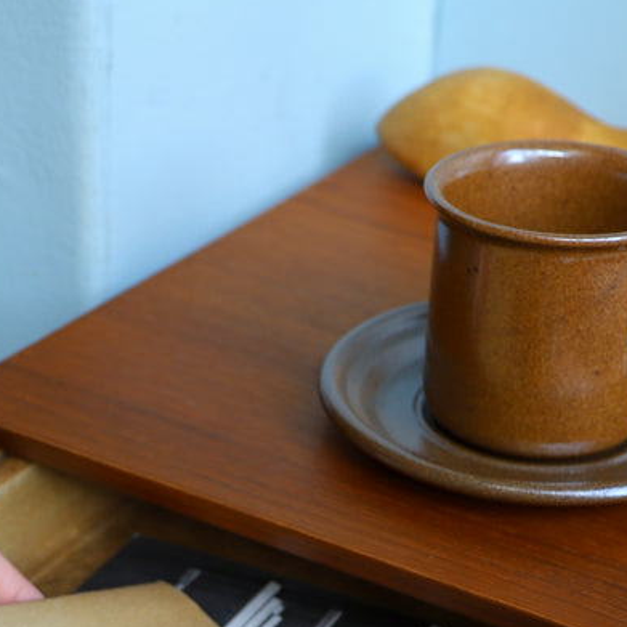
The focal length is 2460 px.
Q1. Would you say the brown ceramic cup at column 560, row 295 sits under 30 cm away from the camera? (Y/N)
A1. N.

Q2. Range to point column 156, row 178?
A2. Roughly 105.7 cm.

Q3. I want to know how far the brown ceramic saucer at column 469, row 470 is from the brown ceramic cup at column 560, row 295.
A3. Roughly 7.3 cm.

Q4. Tell me which of point column 254, row 16 and the brown ceramic saucer at column 469, row 470 is more distant from the lens.
A4. Point column 254, row 16.

